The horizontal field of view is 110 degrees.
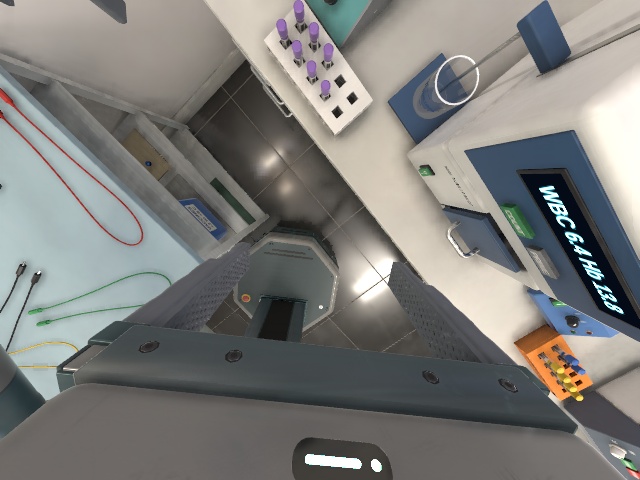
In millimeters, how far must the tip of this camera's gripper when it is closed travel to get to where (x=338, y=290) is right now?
1317

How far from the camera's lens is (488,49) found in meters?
0.411

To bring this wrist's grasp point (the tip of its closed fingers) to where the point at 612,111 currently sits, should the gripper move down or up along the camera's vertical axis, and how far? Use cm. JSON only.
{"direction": "up", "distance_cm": 10.4}

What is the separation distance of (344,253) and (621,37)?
1.257m

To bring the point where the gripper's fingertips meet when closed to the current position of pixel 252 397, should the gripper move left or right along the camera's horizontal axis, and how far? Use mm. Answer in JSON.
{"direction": "left", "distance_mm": 18}

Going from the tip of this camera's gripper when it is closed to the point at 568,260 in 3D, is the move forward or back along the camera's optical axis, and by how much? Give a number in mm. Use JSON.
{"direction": "forward", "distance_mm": 45}

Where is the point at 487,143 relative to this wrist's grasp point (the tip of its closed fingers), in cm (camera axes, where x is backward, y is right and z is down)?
(-3.2, 17.7, -12.5)

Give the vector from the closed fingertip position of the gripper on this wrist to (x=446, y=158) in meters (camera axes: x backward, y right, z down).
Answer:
(-0.122, 0.184, -0.141)

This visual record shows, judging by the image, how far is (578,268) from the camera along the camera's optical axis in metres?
0.247

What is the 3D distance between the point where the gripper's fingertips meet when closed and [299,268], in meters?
0.968

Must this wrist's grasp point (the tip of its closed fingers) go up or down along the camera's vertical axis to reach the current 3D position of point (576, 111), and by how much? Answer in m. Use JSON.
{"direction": "up", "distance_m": 0.110}

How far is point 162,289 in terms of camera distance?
0.597m

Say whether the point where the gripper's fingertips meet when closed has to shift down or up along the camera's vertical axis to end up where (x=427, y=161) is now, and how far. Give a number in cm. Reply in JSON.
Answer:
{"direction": "up", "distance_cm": 15.7}

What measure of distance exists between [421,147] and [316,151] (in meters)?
0.941

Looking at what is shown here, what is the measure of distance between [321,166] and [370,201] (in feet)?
2.833

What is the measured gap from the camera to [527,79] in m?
0.277

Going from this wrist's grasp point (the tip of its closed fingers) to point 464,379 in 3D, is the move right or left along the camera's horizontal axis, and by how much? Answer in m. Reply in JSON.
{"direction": "right", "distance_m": 0.043}

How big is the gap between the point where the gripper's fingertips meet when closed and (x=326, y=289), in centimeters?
101.4

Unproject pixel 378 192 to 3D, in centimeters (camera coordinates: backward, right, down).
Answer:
(-48.0, 12.4, -10.1)

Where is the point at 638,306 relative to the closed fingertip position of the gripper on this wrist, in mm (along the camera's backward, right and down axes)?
(-7, 301, 41)
